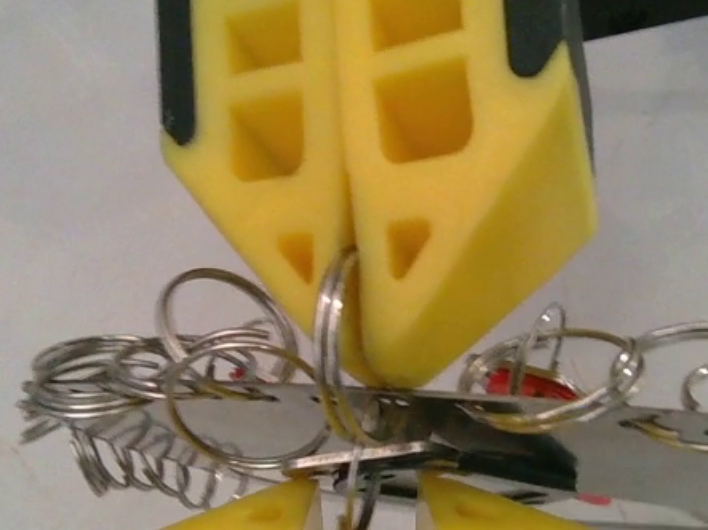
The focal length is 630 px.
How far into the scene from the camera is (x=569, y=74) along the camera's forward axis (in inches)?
2.46

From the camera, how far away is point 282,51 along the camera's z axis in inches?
3.20

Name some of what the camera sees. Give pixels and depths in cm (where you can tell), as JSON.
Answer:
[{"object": "flat silvery key blade", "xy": [382, 454], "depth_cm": 9.2}, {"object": "red tag", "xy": [550, 382]}, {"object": "keyring", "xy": [334, 313]}, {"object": "flat metal strip", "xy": [694, 454], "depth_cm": 9.4}, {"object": "small ring", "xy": [361, 508]}, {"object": "wire coil", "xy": [143, 457]}]

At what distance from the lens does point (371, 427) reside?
0.091 metres

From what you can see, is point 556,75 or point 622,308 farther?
point 622,308

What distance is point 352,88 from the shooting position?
0.071 meters

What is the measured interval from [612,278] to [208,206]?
225 mm

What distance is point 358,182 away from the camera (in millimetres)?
70

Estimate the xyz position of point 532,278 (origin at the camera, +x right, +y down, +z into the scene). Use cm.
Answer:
(2.3, 0.2, 8.0)

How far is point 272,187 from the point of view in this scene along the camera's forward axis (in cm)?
7.5

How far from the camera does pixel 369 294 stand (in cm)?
6.9

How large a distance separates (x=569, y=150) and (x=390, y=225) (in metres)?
0.021

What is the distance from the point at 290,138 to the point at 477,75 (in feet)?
0.085

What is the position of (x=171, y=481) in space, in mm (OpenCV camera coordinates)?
(-81, 96, 275)

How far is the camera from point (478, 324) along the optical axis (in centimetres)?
7.8

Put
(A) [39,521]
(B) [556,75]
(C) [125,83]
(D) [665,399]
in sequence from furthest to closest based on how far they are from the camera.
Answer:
(C) [125,83] > (A) [39,521] > (D) [665,399] > (B) [556,75]

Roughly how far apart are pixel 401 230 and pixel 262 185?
0.018 m

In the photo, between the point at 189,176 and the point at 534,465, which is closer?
the point at 189,176
